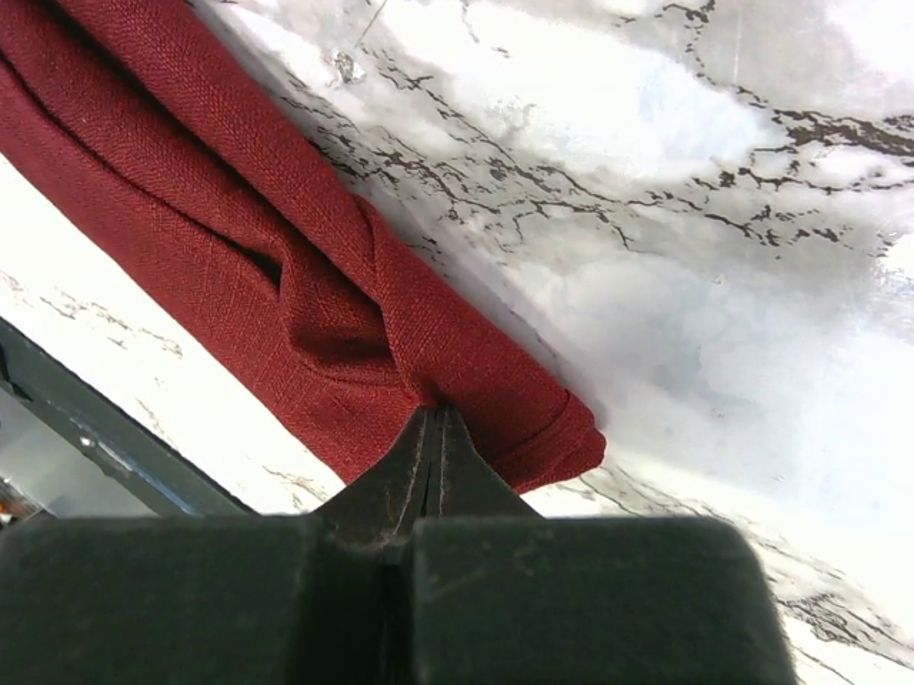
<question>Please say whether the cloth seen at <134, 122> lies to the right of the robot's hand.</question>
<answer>nope</answer>
